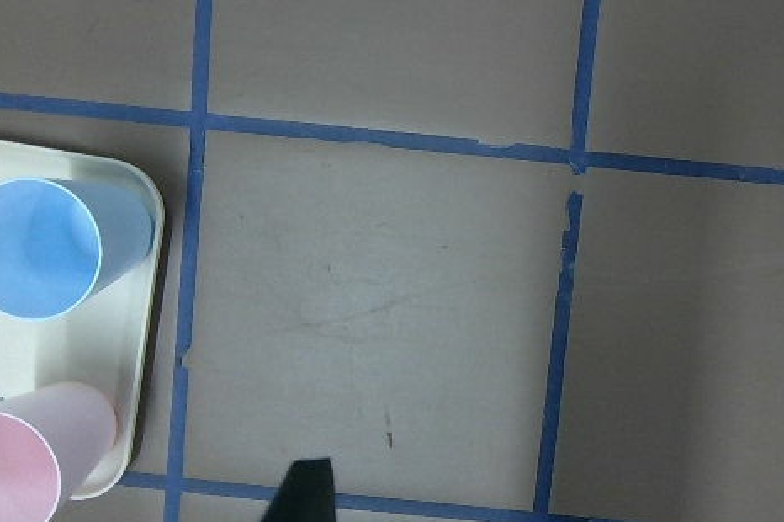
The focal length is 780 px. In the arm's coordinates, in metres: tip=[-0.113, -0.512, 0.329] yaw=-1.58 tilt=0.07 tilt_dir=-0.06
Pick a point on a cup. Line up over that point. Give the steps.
Cup: pixel (59, 436)
Where the gripper would land: (530, 256)
Error right in the image ~ -0.270 m
Error up in the image ~ -0.088 m
Image right, in the arm's axes = (cos(yaw), sin(yaw)) = (cos(-1.58), sin(-1.58)) = (-0.009, -1.000)
Image up, in the arm's axes = (-sin(yaw), cos(yaw)) = (1.000, -0.009)
Move = error right * image right + error up * image up = -0.270 * (-0.009, -1.000) + (-0.088) * (1.000, -0.009) = (-0.086, 0.271) m
New position = tip + move = (-0.113, -0.512) + (-0.086, 0.271) = (-0.199, -0.241) m
Distance to move = sqrt((-0.086)**2 + 0.271**2) = 0.284 m
Lined up to begin with (within 0.02 m)? 0.284 >= 0.02, so no
